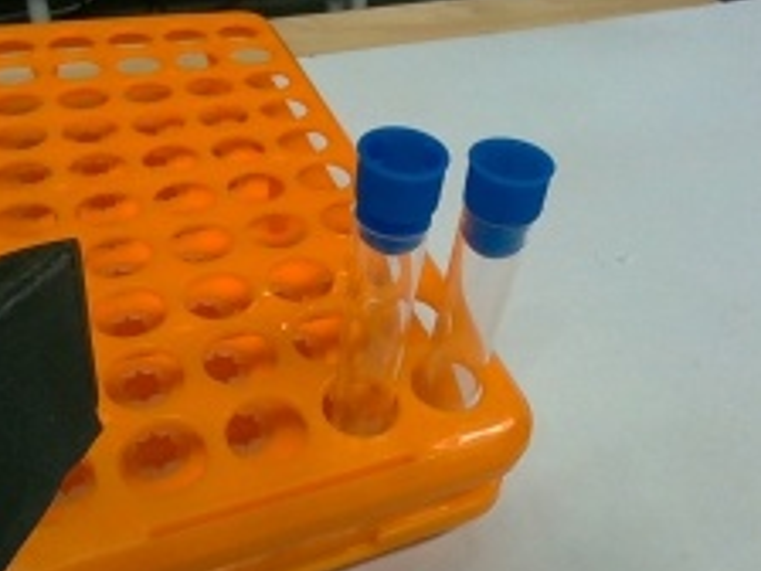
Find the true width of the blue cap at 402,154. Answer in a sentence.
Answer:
The width of the blue cap at 402,154 is 1.4 centimetres.
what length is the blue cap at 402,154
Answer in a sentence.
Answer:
The true length of the blue cap at 402,154, not its pixel size, is 2.2 centimetres.
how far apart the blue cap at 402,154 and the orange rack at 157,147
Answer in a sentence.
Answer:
Measured in 3D, the distance from the blue cap at 402,154 to the orange rack at 157,147 is 13.8 centimetres.
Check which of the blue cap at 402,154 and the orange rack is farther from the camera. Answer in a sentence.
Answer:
Ranking the blue cap at 402,154 and the orange rack by depth, the farther comes out as the orange rack.
